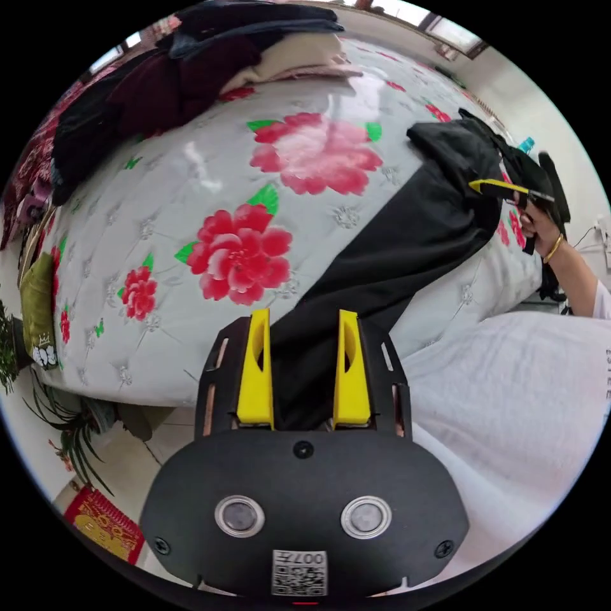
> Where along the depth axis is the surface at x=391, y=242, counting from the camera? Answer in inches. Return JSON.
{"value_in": 10.2}
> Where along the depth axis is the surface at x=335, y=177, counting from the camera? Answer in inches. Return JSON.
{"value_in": 9.5}
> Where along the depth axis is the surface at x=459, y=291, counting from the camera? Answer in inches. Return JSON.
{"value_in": 10.4}
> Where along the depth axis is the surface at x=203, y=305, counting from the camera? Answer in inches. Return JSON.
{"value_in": 9.1}
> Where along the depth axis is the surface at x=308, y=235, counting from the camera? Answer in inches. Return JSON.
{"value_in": 9.5}
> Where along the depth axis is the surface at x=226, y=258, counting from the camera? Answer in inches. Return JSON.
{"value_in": 9.2}
